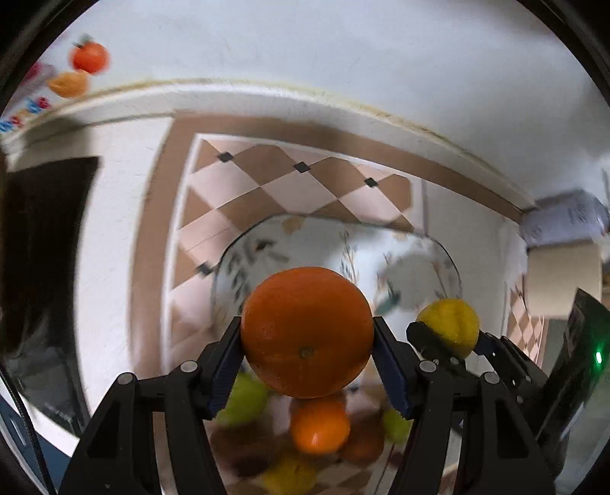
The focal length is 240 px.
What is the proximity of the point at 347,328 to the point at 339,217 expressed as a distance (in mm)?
167

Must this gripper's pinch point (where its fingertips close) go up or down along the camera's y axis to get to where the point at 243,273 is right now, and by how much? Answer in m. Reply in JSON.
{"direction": "up", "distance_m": 0.021}

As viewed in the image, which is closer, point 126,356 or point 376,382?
point 126,356

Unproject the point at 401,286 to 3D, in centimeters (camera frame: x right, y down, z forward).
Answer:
(10.6, 3.2, 24.6)

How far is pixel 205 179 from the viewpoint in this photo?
0.214m

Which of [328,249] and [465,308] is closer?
[465,308]

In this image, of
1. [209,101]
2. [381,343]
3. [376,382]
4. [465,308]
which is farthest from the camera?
[376,382]

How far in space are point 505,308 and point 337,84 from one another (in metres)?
0.447

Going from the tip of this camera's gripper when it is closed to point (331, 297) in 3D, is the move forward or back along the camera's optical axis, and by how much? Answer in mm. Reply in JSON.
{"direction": "back", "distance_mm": 33}

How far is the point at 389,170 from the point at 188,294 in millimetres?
268

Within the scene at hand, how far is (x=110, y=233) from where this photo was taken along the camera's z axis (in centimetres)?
18.5

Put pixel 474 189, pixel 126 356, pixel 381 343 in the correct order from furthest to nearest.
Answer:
pixel 474 189
pixel 126 356
pixel 381 343

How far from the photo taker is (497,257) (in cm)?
30.8

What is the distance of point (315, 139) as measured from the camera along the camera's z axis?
244mm

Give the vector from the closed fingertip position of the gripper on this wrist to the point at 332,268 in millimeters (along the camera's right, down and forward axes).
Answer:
(25, -25, 98)

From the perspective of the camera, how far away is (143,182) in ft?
0.647

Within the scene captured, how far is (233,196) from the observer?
219 millimetres

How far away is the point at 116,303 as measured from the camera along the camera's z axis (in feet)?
0.596

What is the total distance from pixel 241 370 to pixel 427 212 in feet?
0.920

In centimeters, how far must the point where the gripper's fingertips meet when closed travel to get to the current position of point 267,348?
4.2

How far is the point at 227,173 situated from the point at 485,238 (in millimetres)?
390

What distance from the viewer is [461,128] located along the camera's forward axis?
20.7cm

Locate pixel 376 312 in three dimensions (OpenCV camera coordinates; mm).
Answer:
(74, 58, 237)

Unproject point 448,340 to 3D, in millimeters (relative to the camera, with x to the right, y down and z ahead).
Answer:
(102, 59, 139)

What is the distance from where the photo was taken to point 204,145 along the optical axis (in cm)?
21.5

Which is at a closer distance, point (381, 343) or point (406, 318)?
point (381, 343)

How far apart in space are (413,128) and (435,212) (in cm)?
11.6
